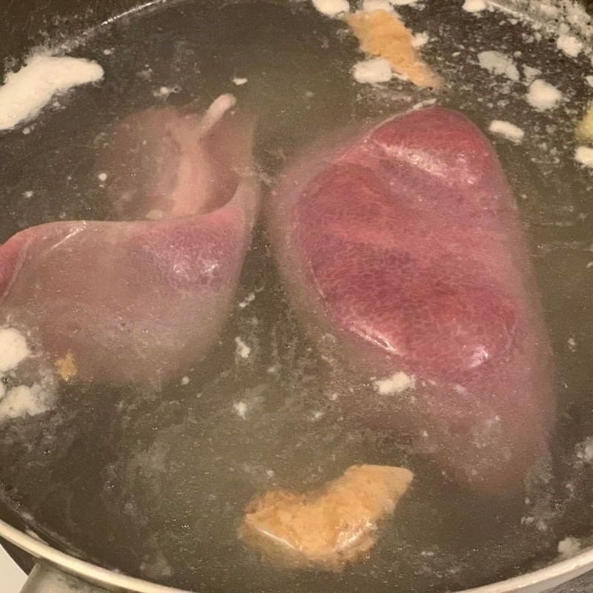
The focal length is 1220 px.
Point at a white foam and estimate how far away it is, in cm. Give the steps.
Location: (498, 64)
Endpoints: (478, 54), (518, 74)
Size in the image = √((518 − 478)² + (74 − 54)²) = 45 px
True size ≈ 1.9 cm
Distance from the camera = focal length × true size / size in the image = 1220 × 1.9 / 45 = 51.5 cm
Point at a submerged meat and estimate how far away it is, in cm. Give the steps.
Location: (425, 291)
Endpoints: (356, 137), (514, 487)
Size in the image = √((514 − 356)² + (487 − 137)²) = 384 px
True size ≈ 13.1 cm
Distance from the camera = focal length × true size / size in the image = 1220 × 13.1 / 384 = 41.6 cm
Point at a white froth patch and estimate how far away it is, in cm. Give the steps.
Location: (395, 384)
Endpoints: (375, 388), (415, 379)
Size in the image = √((415 − 375)² + (388 − 379)²) = 41 px
True size ≈ 1.4 cm
Distance from the camera = focal length × true size / size in the image = 1220 × 1.4 / 41 = 41.7 cm
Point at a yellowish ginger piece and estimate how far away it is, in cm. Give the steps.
Location: (325, 518)
Endpoints: (250, 545), (412, 478)
Size in the image = √((412 − 250)² + (545 − 478)²) = 175 px
True size ≈ 5.5 cm
Distance from the camera = focal length × true size / size in the image = 1220 × 5.5 / 175 = 38.3 cm
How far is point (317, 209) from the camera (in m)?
0.437
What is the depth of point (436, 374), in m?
0.402
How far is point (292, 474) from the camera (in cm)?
39.6
